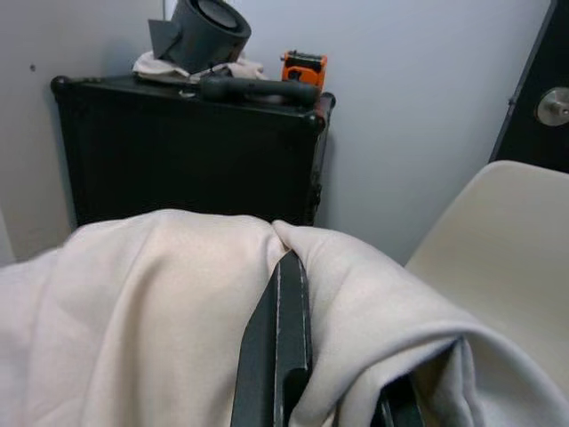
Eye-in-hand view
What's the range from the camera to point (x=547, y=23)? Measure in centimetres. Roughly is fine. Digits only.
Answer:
73
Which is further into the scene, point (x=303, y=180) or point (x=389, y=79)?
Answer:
point (x=389, y=79)
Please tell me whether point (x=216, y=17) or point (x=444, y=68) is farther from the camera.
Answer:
point (x=444, y=68)
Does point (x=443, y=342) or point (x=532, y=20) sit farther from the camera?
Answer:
point (x=532, y=20)
